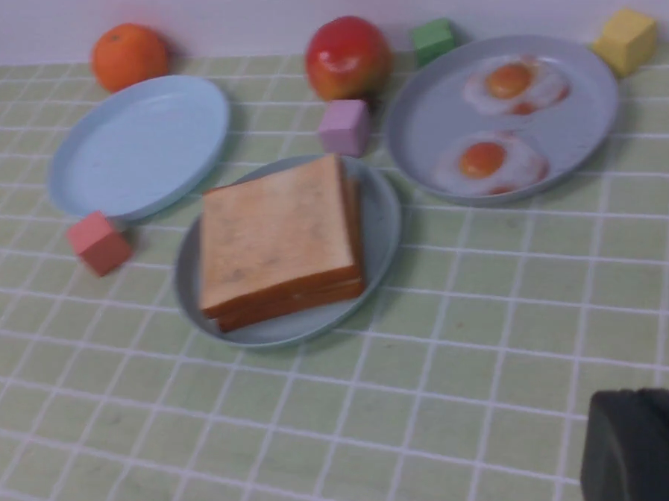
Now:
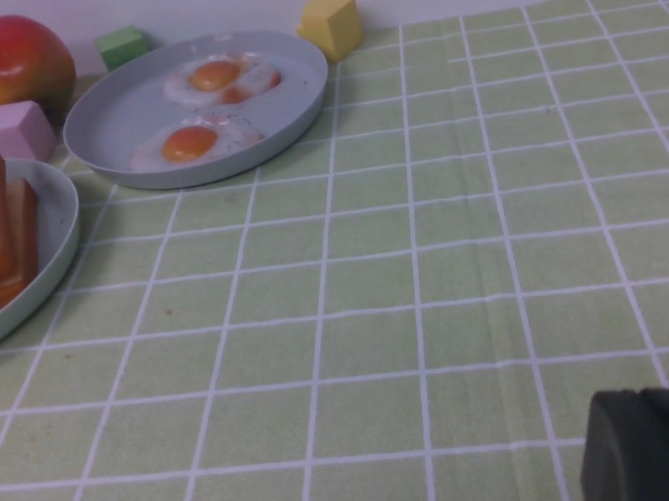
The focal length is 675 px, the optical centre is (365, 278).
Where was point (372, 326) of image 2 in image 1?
[619, 380]
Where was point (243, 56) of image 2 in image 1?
[536, 59]
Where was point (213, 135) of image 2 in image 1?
[503, 154]
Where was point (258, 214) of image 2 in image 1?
[534, 244]
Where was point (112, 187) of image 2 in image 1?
[416, 190]
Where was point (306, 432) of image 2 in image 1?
[559, 455]
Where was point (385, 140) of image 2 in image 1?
[656, 186]
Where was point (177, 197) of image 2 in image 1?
[468, 212]
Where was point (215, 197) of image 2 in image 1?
[499, 218]
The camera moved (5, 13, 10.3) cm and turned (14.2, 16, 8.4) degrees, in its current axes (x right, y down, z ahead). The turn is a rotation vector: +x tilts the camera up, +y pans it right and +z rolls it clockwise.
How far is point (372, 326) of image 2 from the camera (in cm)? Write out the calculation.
Match in image 1: (619, 380)
Lens distortion: small
Corrected for the turn = (619, 380) rotated by (-14.2, -16, -8.4) degrees = (453, 523)
Disparity in y = 523 - 326 = 197 px
Pixels from centre = 523 - 278 = 245 px
Depth = (focal length * move down - pixels from centre * move ahead) / disparity = (675 * 13 - 245 * 10.3) / 197 = (8775 - 2523.5) / 197 = 6251.5 / 197 = 31.7 cm
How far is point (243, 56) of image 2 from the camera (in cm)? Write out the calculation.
Match in image 1: (536, 59)
Lens distortion: small
Corrected for the turn = (536, 59) rotated by (-14.2, -16, -8.4) degrees = (321, 230)
Disparity in y = 230 - 56 = 174 px
Pixels from centre = 230 - 278 = -48 px
Depth = (focal length * move down - pixels from centre * move ahead) / disparity = (675 * 13 - (-48) * 10.3) / 174 = (8775 - (-494.4)) / 174 = 9269.4 / 174 = 53.3 cm
